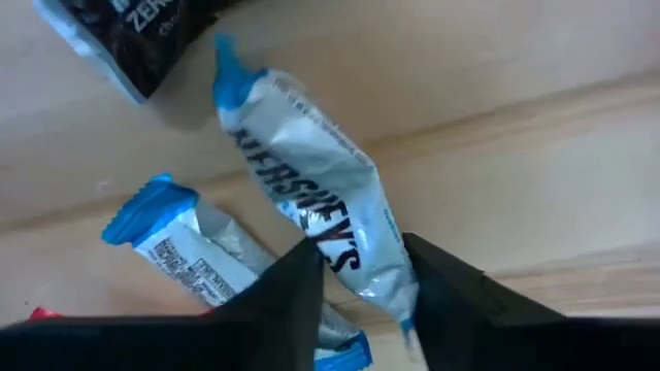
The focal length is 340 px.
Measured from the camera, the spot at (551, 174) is 0.101 m away.
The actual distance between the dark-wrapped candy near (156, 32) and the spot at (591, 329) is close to 0.092 m.
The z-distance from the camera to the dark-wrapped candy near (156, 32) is 0.073 m.
